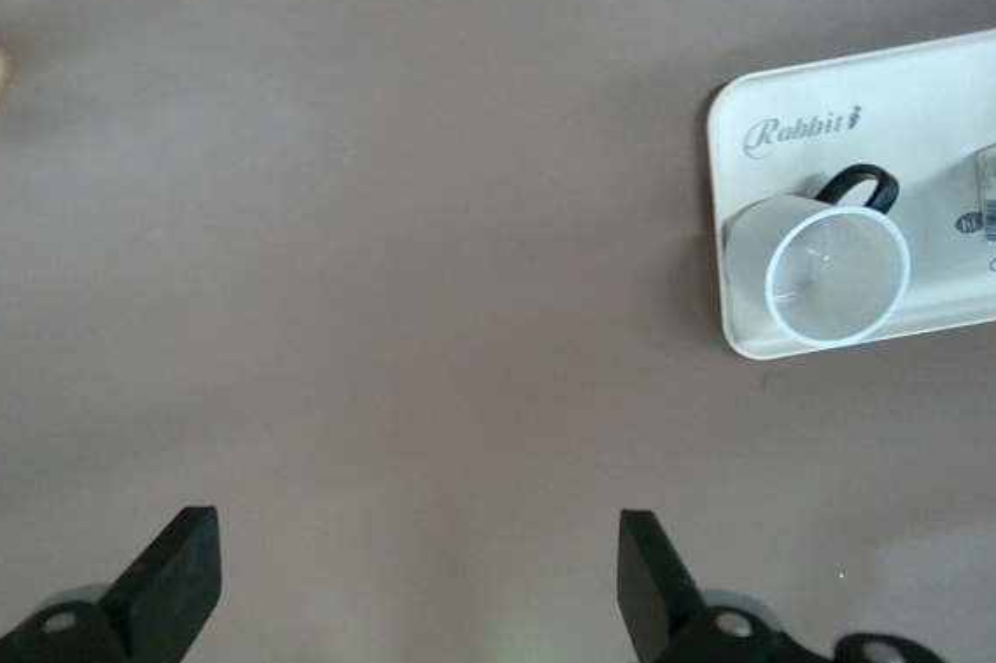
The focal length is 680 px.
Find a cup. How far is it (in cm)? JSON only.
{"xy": [818, 266], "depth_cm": 52.7}
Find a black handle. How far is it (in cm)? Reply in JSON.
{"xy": [849, 177], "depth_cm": 47.9}
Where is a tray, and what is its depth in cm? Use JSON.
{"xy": [912, 109], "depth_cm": 49.5}
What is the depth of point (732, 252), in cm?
51.1
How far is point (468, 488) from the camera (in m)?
0.579
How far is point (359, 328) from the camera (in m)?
0.540
